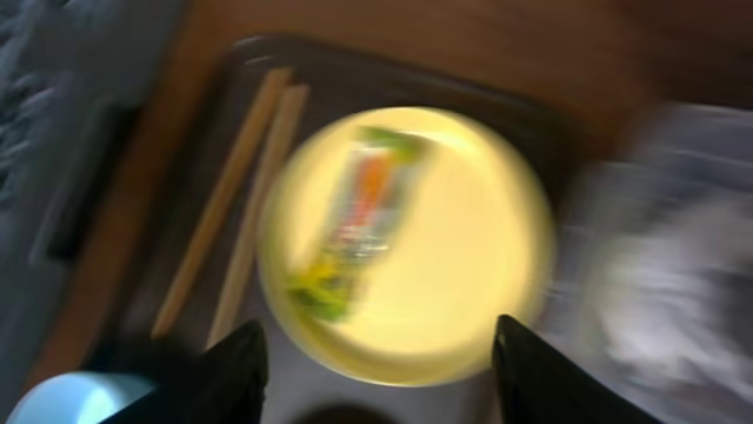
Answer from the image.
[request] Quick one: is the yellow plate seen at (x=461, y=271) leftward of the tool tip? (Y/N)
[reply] N
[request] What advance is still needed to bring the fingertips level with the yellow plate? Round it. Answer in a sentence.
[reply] Looking down the gripper's axis, the fingertips are behind the yellow plate by 15cm.
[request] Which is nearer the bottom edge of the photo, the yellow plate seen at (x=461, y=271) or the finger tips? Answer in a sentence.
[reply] The finger tips are closer to the bottom edge than the yellow plate seen at (x=461, y=271).
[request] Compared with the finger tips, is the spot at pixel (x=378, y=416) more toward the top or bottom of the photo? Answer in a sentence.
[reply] The spot at pixel (x=378, y=416) is nearer the bottom of the photo than the finger tips.
